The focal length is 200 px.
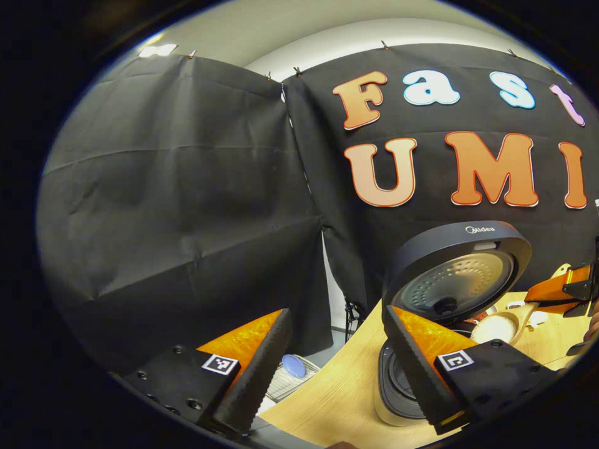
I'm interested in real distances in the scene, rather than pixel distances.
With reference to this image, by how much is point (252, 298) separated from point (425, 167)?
34.09 inches

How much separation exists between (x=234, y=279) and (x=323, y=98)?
3.450ft

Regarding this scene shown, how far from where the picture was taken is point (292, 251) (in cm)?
87.6

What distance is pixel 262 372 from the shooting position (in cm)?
7.3

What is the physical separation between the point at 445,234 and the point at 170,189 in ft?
2.074

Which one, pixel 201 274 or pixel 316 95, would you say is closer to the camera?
pixel 201 274

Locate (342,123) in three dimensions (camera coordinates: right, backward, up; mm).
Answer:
(186, -832, 560)

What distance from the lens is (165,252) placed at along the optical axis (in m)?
0.447

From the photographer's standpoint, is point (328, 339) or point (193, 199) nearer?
point (193, 199)

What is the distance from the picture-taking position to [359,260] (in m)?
1.038

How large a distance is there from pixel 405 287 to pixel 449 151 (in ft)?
2.079

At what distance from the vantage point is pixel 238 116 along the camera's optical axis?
70.6 cm

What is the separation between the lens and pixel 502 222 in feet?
0.489

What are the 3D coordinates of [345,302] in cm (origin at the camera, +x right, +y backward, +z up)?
(29.1, -118.9, -58.3)

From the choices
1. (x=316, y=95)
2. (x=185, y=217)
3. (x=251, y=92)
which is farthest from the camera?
(x=316, y=95)

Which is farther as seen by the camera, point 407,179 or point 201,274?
point 407,179

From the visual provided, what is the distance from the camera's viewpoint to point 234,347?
0.086 m

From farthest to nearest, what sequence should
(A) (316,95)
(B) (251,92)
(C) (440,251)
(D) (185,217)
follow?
(A) (316,95), (B) (251,92), (D) (185,217), (C) (440,251)

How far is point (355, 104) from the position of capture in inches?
29.52

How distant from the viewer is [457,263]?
189 millimetres

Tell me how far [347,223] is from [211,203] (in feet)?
2.214

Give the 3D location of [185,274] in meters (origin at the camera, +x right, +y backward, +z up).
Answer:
(-0.329, -0.480, -0.153)

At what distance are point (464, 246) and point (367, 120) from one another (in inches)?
31.99
